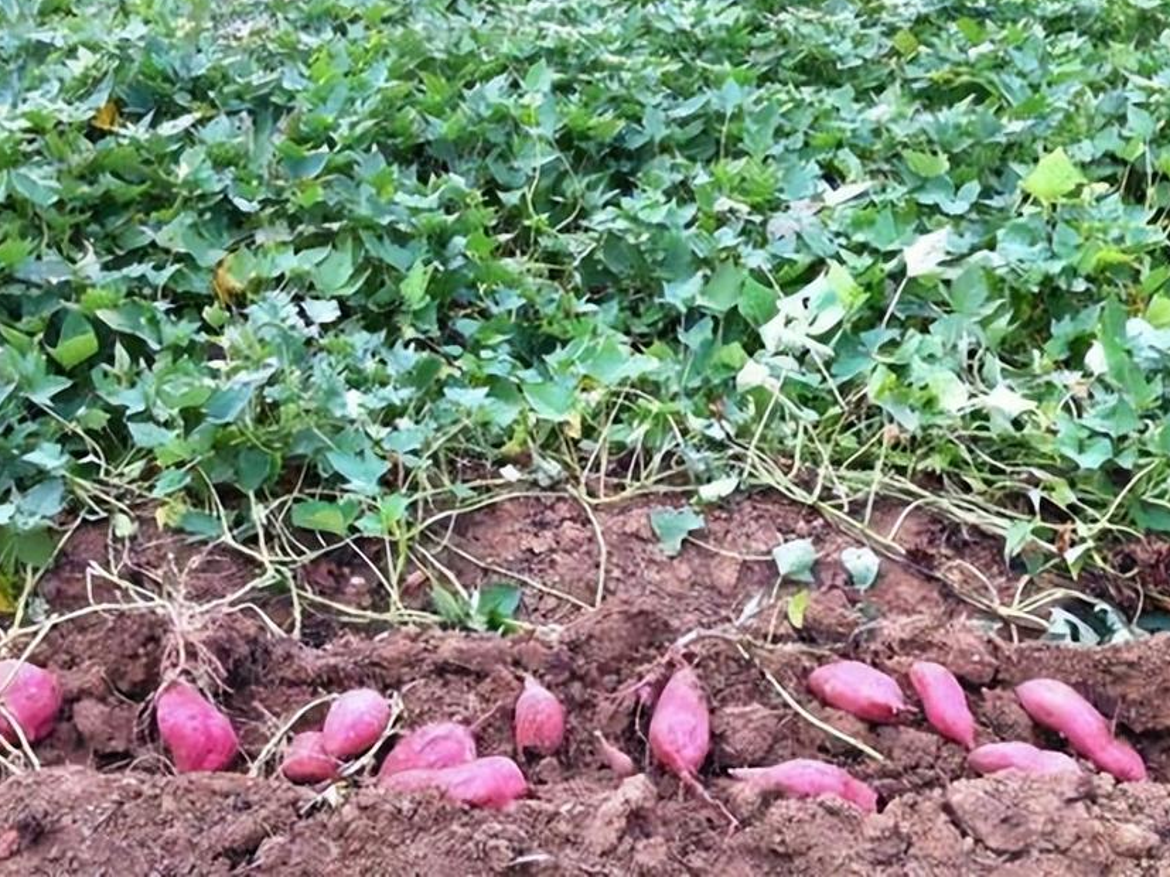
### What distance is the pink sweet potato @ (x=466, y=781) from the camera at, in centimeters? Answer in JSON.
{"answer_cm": 249}

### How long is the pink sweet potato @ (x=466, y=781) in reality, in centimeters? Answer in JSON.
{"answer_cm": 16}

